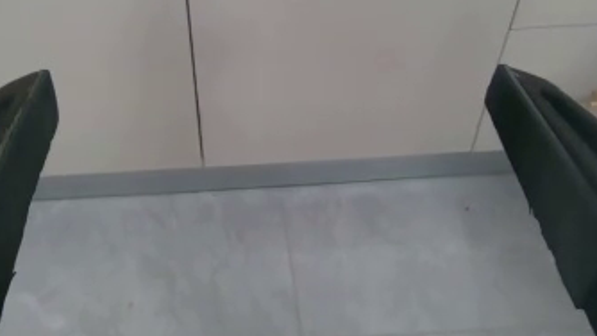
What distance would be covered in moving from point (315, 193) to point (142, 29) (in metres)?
0.460

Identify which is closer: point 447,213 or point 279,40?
point 279,40

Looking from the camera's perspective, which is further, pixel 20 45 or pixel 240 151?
pixel 240 151

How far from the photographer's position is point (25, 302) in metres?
0.869

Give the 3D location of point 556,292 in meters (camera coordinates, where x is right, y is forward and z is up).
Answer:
(0.384, 0.944, -0.184)

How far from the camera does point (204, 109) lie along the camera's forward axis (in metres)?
0.834

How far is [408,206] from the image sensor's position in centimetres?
103.5

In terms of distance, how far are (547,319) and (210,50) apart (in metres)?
0.625

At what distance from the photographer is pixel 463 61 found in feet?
2.729

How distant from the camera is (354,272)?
0.945 meters

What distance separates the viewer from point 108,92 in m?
0.779

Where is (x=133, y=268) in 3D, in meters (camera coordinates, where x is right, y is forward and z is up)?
(-0.264, 0.926, -0.160)

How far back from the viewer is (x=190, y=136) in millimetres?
870

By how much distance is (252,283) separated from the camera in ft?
3.027

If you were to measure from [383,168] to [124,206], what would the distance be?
0.458 meters

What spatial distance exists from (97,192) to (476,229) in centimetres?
64.3

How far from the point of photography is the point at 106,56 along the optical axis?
73.4 cm

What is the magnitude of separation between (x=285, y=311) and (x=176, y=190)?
0.954 feet

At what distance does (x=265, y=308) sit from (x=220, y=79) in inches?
13.79

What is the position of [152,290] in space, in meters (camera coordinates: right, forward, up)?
(-0.226, 0.904, -0.188)

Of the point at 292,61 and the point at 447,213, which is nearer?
the point at 292,61
